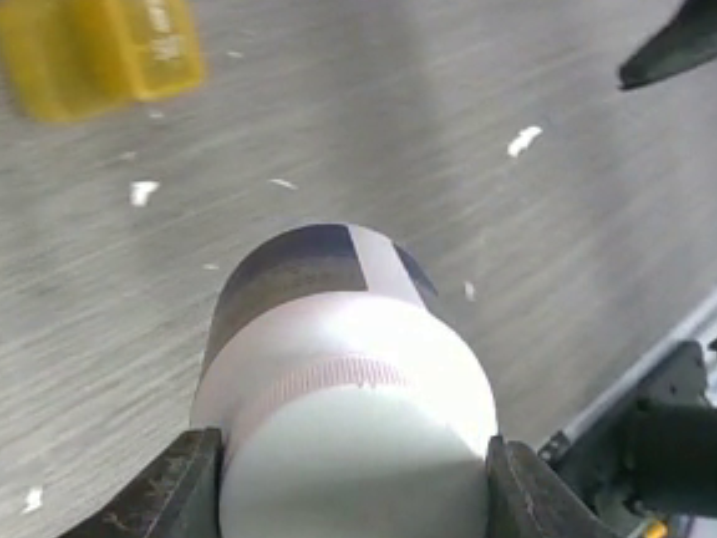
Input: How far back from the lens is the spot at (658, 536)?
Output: 0.590 m
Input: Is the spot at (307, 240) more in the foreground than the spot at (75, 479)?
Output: Yes
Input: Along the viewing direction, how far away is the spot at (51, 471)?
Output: 0.299 m
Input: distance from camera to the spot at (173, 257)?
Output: 0.339 m
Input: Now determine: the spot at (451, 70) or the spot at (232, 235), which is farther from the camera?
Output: The spot at (451, 70)
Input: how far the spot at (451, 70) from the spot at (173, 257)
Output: 0.186 m
